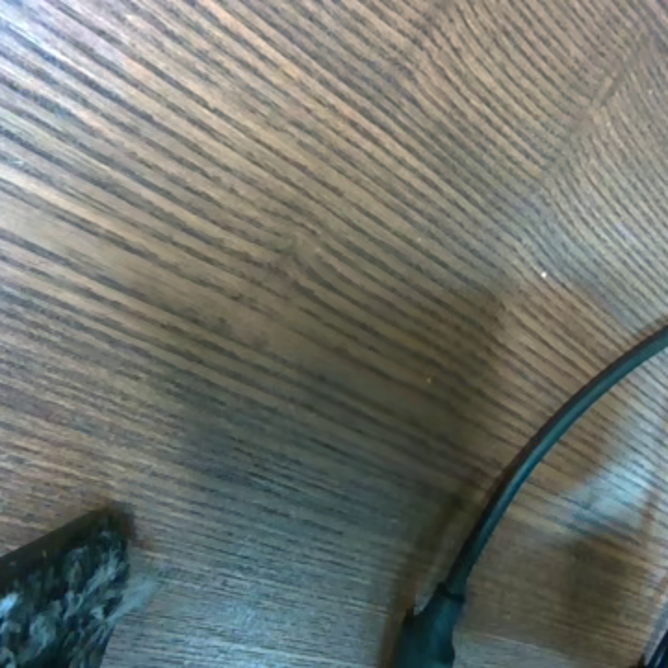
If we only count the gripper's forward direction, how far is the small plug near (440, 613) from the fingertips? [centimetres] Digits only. 2.4
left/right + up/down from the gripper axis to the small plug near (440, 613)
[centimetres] 0.5 right / 4.4 down
